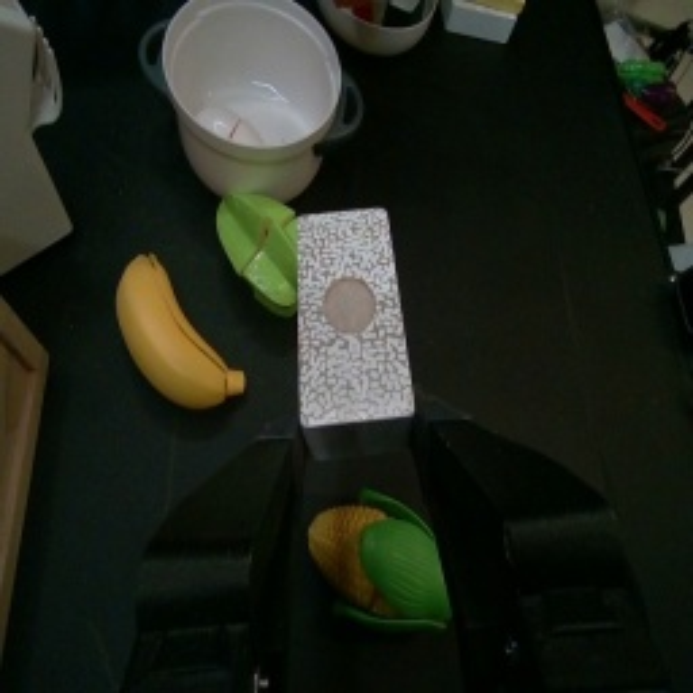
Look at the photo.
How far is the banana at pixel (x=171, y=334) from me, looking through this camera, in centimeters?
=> Around 23.3 centimeters
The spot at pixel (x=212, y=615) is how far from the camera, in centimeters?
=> Around 6.9 centimeters
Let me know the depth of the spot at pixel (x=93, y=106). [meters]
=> Around 0.309 meters
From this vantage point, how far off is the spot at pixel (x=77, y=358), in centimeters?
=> Around 24.7 centimeters
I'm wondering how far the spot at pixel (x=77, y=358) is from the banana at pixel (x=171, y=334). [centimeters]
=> Around 6.4 centimeters
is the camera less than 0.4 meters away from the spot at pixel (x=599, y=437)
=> Yes
